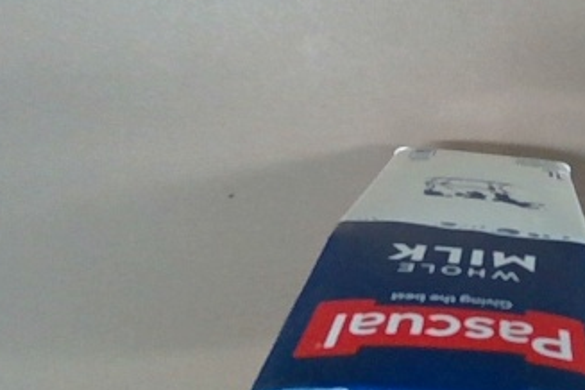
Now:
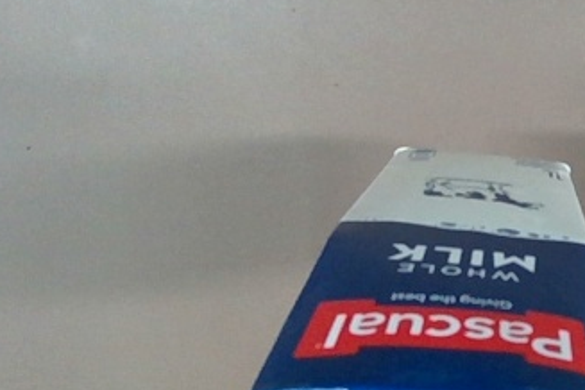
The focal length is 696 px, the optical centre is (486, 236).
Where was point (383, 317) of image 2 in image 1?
moved
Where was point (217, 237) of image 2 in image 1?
hidden
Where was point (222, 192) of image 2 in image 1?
hidden
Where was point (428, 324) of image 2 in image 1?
moved
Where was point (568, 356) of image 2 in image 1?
moved
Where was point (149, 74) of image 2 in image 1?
[405, 88]
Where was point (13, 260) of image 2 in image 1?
[208, 343]
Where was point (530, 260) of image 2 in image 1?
moved
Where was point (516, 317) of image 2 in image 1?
moved
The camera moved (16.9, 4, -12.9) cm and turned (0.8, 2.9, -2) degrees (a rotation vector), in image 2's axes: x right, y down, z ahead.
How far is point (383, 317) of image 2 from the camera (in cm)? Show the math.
Same point in image 1: it moved, so can't triangulate
Estimated depth ≈ 13.9 cm
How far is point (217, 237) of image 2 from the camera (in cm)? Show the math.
Same point in image 1: hidden, so can't triangulate
Estimated depth ≈ 48.7 cm
